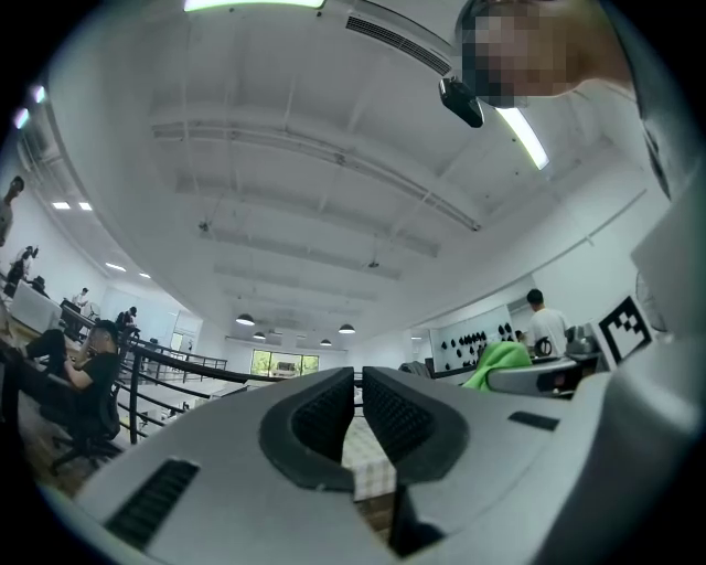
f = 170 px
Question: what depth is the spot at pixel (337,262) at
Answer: 4.08m.

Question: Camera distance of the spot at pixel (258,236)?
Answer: 3.36m.

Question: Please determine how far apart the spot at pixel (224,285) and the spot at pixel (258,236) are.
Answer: 2.56m.

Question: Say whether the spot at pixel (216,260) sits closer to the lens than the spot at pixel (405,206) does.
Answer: No.

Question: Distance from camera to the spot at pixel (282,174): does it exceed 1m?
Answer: Yes.

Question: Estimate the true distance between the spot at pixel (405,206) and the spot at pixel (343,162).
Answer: 1.34m.

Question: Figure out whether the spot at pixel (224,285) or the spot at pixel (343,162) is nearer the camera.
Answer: The spot at pixel (343,162).

